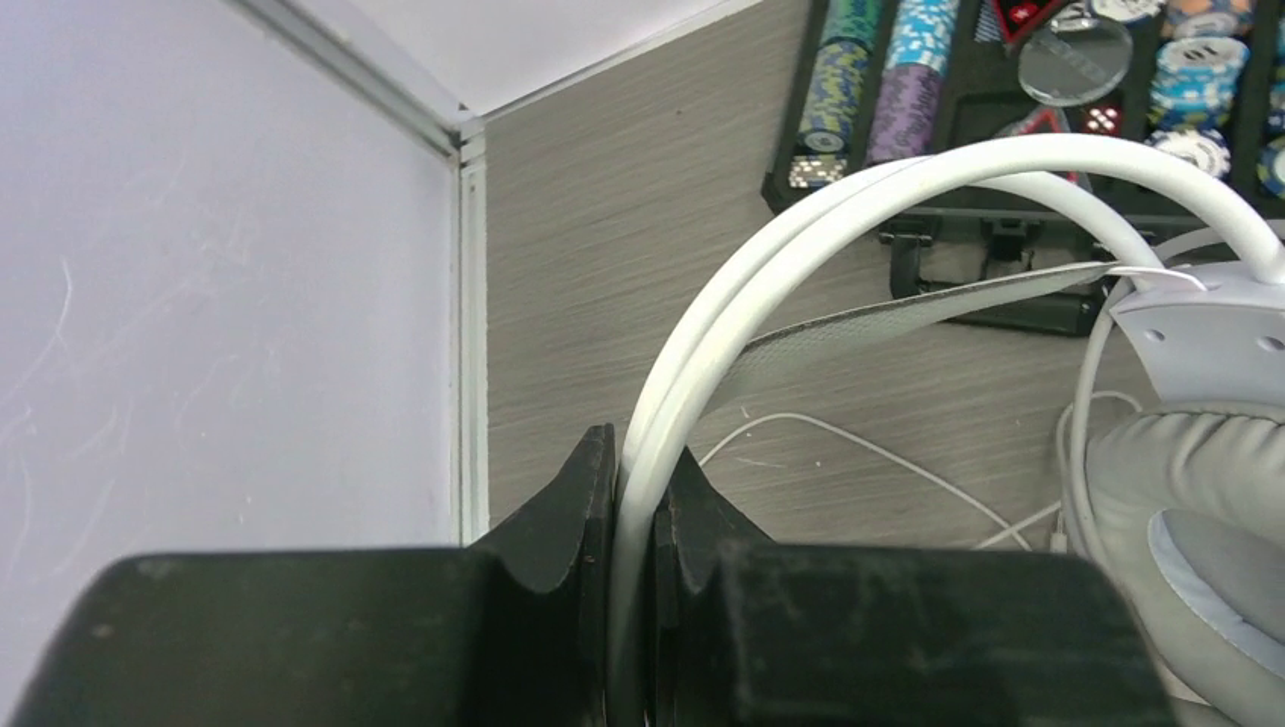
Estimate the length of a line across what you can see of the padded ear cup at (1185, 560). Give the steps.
Physical size ≈ 7.1 cm
Edge pixels: (1185, 405), (1185, 682)
Size in the image = 682 − 405 = 277 px
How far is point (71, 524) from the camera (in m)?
0.376
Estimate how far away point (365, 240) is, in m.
0.630
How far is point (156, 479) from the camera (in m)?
0.421
